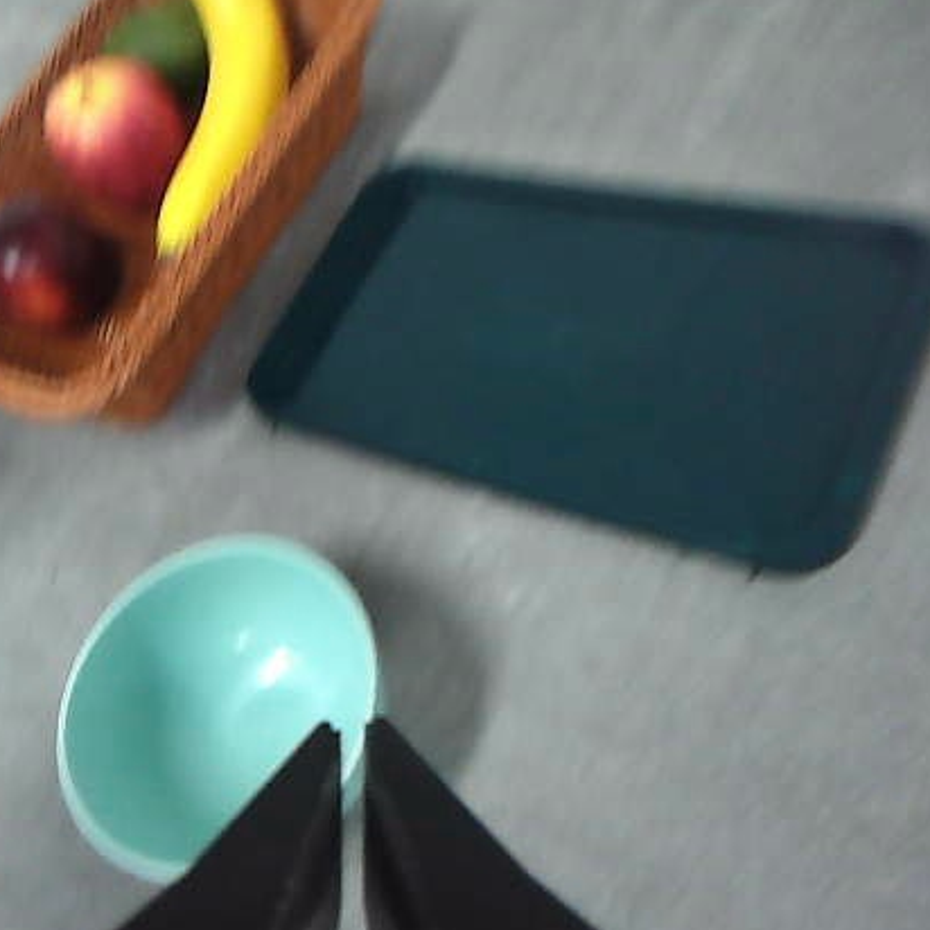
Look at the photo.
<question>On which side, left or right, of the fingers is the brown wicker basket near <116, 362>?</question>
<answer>In the photo, the brown wicker basket near <116, 362> is found to the left of the gripper.</answer>
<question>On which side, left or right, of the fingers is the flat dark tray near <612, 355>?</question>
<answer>In the photo, the flat dark tray near <612, 355> is found to the right of the gripper.</answer>
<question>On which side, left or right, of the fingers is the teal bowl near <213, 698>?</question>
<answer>In the photo, the teal bowl near <213, 698> is found to the left of the gripper.</answer>
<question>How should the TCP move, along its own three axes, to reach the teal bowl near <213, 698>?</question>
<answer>Measured from the fingertips in gripper coordinates, the teal bowl near <213, 698> lies 2.1 inches left, 5.5 inches down and 9.4 inches forward.</answer>
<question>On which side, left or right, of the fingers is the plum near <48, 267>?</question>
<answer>In the photo, the plum near <48, 267> is found to the left of the gripper.</answer>
